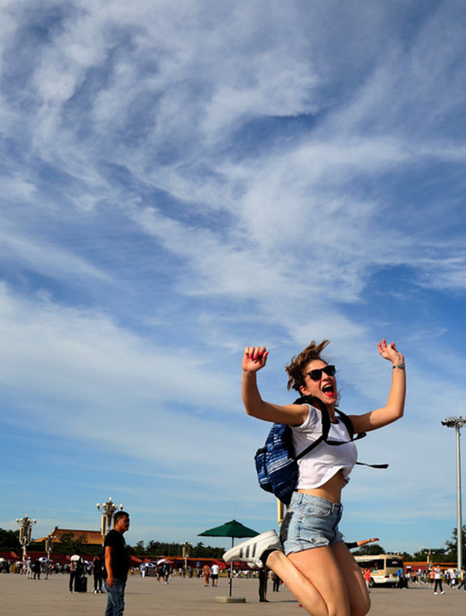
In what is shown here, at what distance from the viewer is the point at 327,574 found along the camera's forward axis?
4.20 metres

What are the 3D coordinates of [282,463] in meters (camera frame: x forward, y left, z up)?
(4.51, -0.29, -0.93)

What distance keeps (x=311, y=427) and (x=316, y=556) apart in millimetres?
737

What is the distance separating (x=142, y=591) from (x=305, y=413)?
35707mm

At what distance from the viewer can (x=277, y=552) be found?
4.54m

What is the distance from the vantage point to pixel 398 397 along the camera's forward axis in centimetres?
492

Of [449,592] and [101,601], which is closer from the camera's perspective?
[101,601]

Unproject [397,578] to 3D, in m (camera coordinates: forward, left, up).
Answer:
(52.19, -11.44, -18.94)

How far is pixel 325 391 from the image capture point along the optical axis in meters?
4.64

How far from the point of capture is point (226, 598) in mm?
27642

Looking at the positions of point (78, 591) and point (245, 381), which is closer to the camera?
point (245, 381)

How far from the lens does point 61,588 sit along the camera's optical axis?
36631mm

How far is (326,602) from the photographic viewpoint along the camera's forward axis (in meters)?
4.12

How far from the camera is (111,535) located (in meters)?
12.1

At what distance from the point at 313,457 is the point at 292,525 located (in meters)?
0.42

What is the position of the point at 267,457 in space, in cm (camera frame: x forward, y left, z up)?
(457, -21, -91)

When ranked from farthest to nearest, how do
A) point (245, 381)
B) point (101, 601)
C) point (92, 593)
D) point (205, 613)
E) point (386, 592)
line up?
1. point (386, 592)
2. point (92, 593)
3. point (101, 601)
4. point (205, 613)
5. point (245, 381)

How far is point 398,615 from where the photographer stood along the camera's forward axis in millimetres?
23486

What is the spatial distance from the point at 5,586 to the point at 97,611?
57.2ft

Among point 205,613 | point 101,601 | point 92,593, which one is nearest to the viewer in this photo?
point 205,613

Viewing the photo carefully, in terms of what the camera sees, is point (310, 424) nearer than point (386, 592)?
Yes

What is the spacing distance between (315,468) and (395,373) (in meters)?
0.91

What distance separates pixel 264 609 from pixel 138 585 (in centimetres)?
2331
